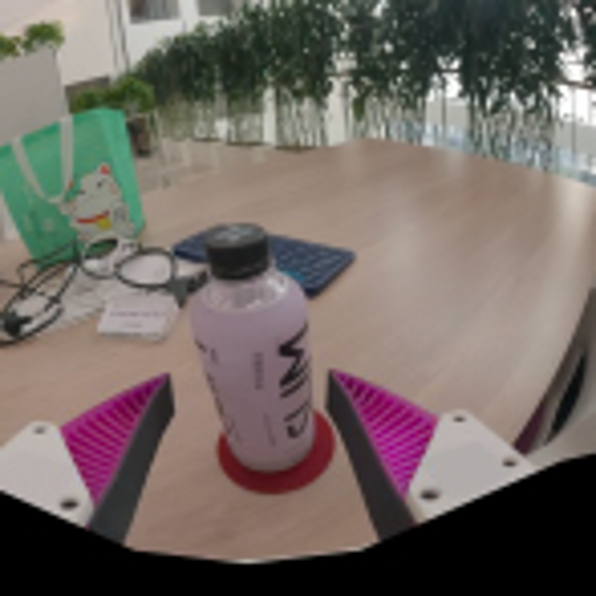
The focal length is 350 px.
Where in the image do you see the bottle, and how far from the camera (in cm)? Write null for anything that's not in the picture.
Answer: 253,358, 17 cm
Can you measure the spot at pixel 346,350 to the red coaster seen at 281,480 (cm)? Just the number. Write null for anything that's not in the picture.
Answer: 15
Any idea how far the spot at pixel 237,192 is from the spot at pixel 399,379 (cm)? Just the number.
Answer: 68
Tell me how far into the scene the spot at pixel 338,50 sits, measured from the camera. Use cm. Just the number.
Answer: 224
